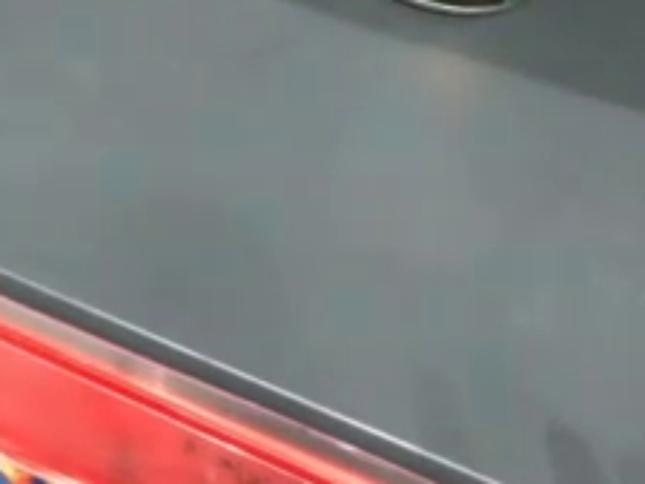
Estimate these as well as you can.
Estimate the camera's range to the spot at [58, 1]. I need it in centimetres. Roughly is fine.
32 cm
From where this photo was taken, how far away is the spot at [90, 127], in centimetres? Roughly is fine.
29 cm
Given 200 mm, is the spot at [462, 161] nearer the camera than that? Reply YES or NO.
NO
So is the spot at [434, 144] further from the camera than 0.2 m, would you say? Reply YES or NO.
YES
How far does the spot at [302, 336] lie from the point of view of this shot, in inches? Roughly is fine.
10 in
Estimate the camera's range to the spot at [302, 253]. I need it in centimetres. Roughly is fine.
27 cm
